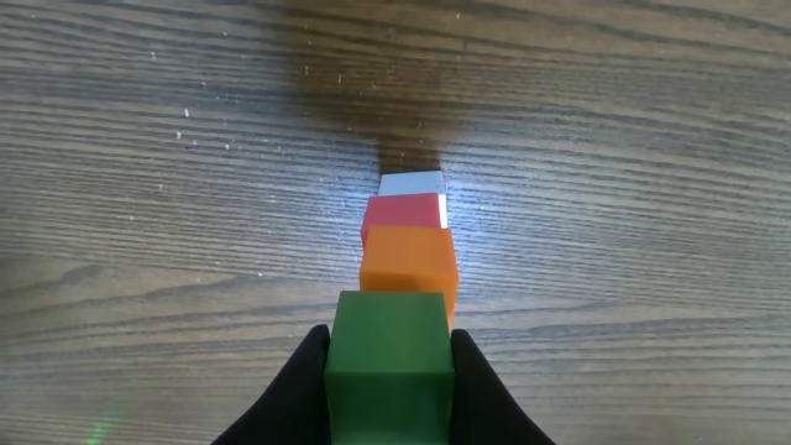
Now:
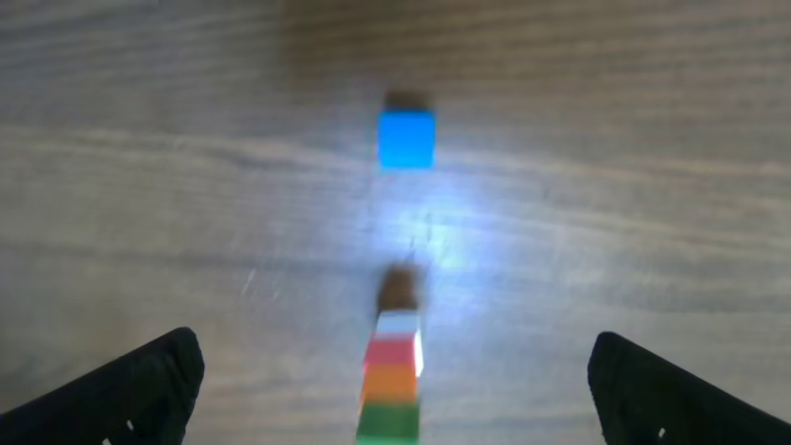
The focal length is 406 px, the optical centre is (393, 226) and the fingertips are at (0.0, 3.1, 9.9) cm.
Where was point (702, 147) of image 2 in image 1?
out of view
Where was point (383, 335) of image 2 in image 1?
[394, 193]
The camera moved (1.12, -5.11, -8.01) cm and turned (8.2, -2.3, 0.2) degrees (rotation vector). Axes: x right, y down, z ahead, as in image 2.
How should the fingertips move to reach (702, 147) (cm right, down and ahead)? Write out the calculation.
In image 1: out of view, so can't triangulate
Depth by eye: about 21.5 cm
Right of the camera: about 16.6 cm
Down from the camera: about -4.2 cm
Offset = (right, down, depth) - fingertips = (16.6, -4.2, 21.5) - (0.0, 3.1, 9.9) = (16.6, -7.3, 11.6) cm
Between the fingers? no
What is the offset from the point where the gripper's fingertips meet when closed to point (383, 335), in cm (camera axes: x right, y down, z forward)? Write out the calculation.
In image 1: (394, 193)
Lens distortion: small
With the camera's turn undone = (394, 193) rotated by (-8.2, 2.3, -0.2) degrees = (410, 251)
Parallax in y = 251 - 335 = -84 px
Pixels from centre = 251 - 226 = 25 px
Depth = (focal length * move down - pixels from centre * move ahead) / parallax = (406 * (-5.11) - 25 * (-8.01)) / (-84) = (-2074.66 - (-200.25)) / (-84) = -1874.41 / (-84) = 22.3 cm
Right of the camera = (x - centre x) * depth / focal length = (383 - 393) * 22.3 / 406 = -0.5 cm
Down from the camera = (y - centre y) * depth / focal length = (335 - 226) * 22.3 / 406 = 6.0 cm
Offset = (right, down, depth) - fingertips = (-0.5, 6.0, 22.3) - (0.0, 3.1, 9.9) = (-0.5, 2.9, 12.4) cm
Between the fingers? no
